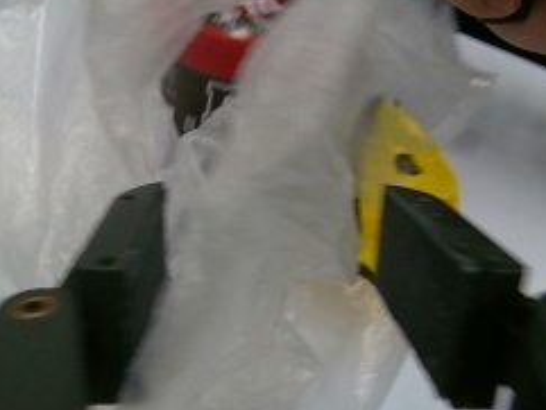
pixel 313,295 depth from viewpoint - 7.5 in
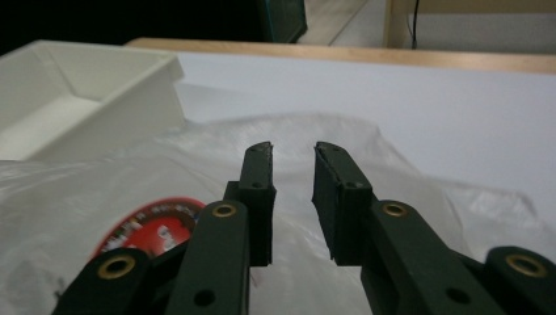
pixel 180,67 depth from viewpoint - 11.4 in
